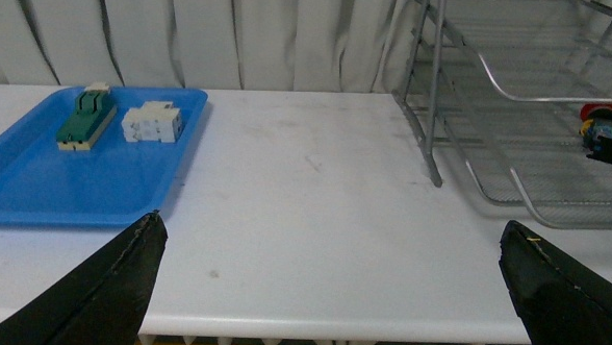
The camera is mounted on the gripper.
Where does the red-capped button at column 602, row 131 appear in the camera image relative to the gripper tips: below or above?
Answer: above
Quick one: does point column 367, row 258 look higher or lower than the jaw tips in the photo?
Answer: lower
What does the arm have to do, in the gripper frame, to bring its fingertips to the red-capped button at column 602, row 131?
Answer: right by 31.3 centimetres; down by 14.4 centimetres; forward by 28.7 centimetres
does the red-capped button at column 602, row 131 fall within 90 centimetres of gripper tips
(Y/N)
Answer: Y
